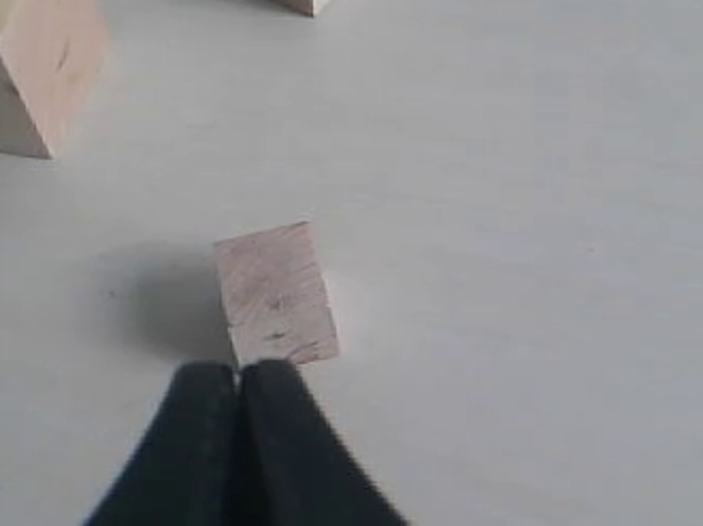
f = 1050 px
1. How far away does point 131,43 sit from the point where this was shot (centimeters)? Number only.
52.3
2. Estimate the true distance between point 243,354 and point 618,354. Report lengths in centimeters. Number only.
13.9
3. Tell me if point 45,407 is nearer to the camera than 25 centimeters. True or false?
False.
